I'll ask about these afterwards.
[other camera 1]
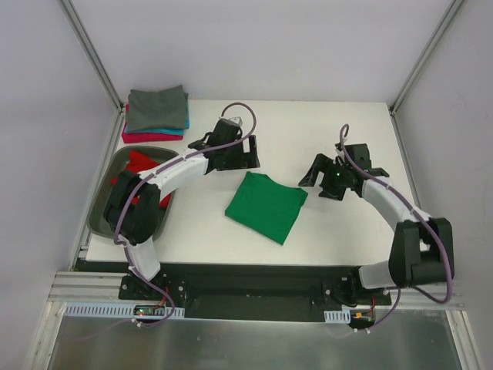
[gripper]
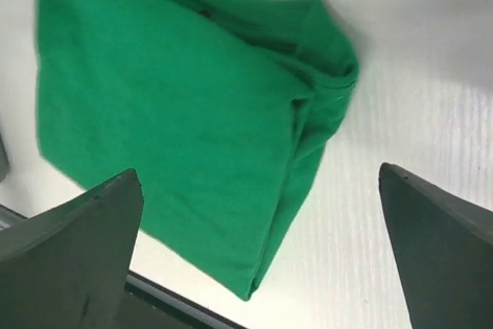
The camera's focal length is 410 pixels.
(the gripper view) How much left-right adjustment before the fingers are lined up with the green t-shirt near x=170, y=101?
5.9 centimetres left

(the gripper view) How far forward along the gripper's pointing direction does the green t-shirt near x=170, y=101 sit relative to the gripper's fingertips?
about 10.5 centimetres

